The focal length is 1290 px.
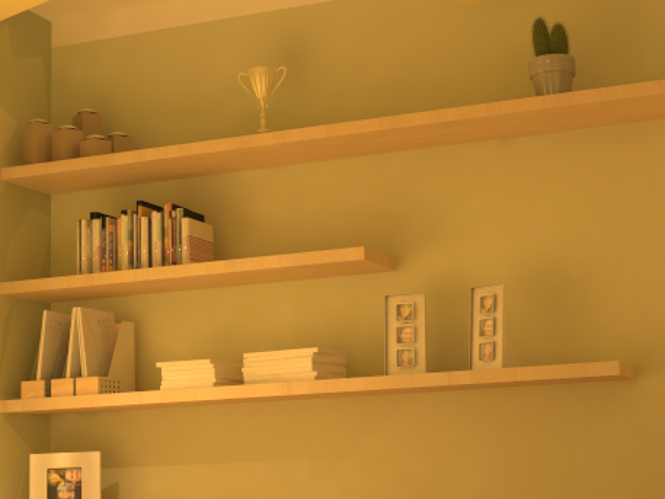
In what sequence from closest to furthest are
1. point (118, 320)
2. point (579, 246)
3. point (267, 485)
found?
point (579, 246), point (267, 485), point (118, 320)

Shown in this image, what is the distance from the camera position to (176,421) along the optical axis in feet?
14.6

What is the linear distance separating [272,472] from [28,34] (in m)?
1.83

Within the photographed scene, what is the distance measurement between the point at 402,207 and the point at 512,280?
1.48 ft

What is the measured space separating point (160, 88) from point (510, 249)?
1438 millimetres

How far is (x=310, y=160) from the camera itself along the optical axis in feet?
14.4

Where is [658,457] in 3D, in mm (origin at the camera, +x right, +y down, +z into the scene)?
(977, 624, 3837)

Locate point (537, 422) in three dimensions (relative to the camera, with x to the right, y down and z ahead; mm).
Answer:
(638, 538, 3992)

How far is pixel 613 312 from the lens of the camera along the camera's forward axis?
3949 millimetres

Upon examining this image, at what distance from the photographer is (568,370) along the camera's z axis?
368 centimetres

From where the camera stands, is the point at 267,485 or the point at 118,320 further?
the point at 118,320

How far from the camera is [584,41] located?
4.10 metres

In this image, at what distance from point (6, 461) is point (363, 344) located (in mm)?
1271

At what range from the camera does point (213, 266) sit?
4154 mm

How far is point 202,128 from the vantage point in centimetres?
459

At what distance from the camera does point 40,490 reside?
4.35m

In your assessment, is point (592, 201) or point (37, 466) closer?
point (592, 201)

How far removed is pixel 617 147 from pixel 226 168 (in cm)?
133

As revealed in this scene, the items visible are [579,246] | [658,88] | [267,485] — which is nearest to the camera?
[658,88]

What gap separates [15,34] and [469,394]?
6.83 ft

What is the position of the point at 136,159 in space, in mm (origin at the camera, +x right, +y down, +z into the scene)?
(-652, -300, 4320)

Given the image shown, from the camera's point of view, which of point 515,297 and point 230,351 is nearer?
point 515,297

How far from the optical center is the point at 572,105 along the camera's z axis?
3.79 metres
